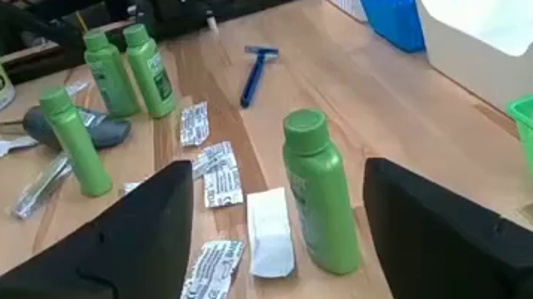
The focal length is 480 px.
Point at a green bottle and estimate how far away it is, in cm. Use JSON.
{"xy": [311, 155], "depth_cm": 25.1}
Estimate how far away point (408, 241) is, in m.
0.08
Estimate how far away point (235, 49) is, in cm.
63.3
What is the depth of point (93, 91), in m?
0.63
